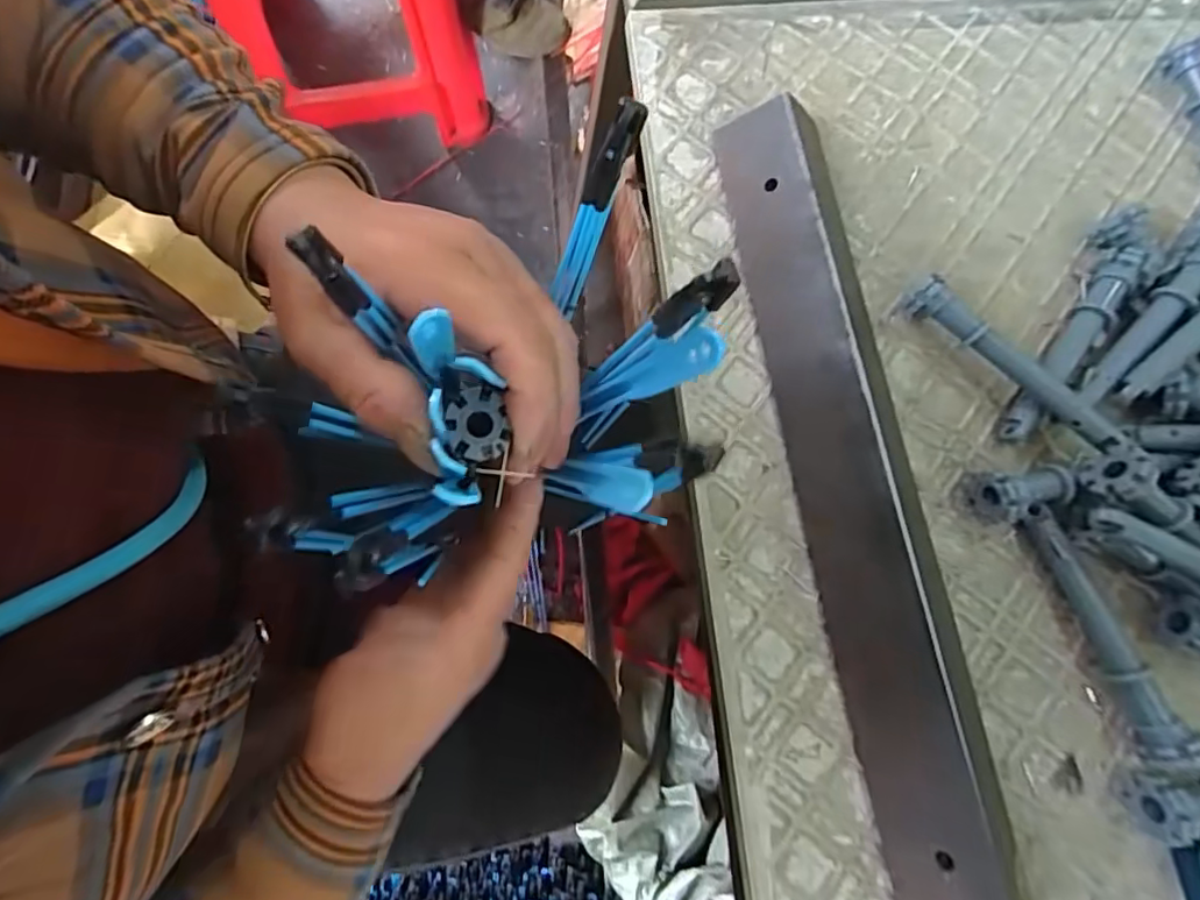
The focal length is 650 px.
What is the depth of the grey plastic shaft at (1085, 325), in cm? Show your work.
Edge pixels: (1141, 208), (1025, 441)
Actual size ≈ 10.9 cm
Size in pixels = √((1141 - 1025)² + (441 - 208)²) = 260 px
Distance = focal length × actual size / size in pixels = 650 × 10.9 / 260 = 27.2 cm
